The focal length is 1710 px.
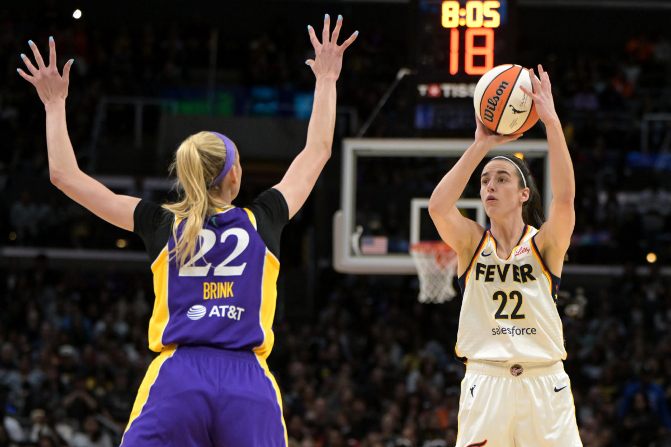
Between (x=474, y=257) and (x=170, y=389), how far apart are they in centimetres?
325

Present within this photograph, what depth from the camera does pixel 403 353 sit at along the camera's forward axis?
2953cm

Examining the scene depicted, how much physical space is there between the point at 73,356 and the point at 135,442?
2173 cm

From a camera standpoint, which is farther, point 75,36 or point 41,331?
point 75,36

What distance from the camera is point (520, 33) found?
4184 cm

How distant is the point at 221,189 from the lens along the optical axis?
662 centimetres

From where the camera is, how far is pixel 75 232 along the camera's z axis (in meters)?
32.7

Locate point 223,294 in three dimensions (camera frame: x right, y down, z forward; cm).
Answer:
(-41, 26, 623)

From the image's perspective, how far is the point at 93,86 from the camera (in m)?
36.4

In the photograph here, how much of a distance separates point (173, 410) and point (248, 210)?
3.24 feet

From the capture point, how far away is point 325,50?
747 cm

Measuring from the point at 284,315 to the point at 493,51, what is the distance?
1742cm

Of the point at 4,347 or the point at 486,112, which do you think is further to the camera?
the point at 4,347

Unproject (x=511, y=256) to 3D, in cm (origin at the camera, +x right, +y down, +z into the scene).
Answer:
(90, 17, 876)

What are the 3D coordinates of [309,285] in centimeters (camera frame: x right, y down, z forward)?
(-52, 123, 3400)

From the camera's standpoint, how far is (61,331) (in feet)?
94.2

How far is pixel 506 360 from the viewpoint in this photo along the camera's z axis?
27.6ft

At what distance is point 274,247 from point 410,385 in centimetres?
2116

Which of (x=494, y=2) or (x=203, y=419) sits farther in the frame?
(x=494, y=2)

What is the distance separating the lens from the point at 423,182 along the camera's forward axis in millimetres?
20766

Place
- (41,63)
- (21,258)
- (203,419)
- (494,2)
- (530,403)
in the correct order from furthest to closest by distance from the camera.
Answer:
(21,258), (494,2), (530,403), (41,63), (203,419)

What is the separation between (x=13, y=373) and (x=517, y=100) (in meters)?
18.1

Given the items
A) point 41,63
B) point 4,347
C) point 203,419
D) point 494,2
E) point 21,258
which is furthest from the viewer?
point 21,258
